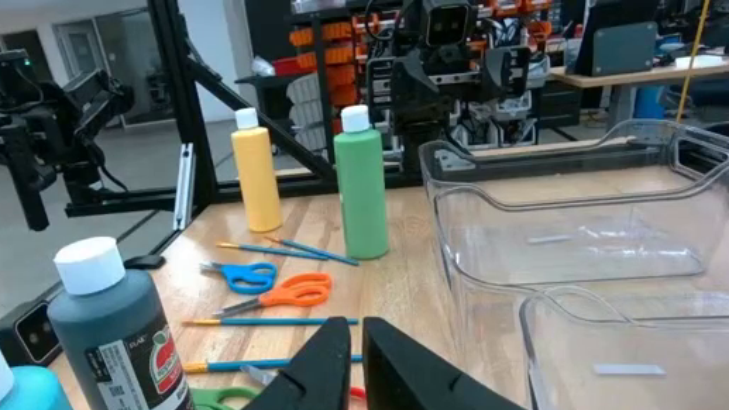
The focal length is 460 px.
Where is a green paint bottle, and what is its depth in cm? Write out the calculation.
Pixel: (357, 143)
Edge pixels: (354, 106), (369, 258)
Apparent size = sqrt((369 - 354)^2 + (258 - 106)^2) = 153 px
Real size: about 16.4 cm
Depth = focal length * real size / apparent size = 460 * 16.4 / 153 = 49.3 cm
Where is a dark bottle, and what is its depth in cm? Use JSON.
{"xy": [106, 316], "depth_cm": 20.1}
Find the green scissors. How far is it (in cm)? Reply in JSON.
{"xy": [207, 399], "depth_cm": 32.4}
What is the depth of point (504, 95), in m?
0.515
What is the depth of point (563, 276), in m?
0.420
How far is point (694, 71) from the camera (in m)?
1.821
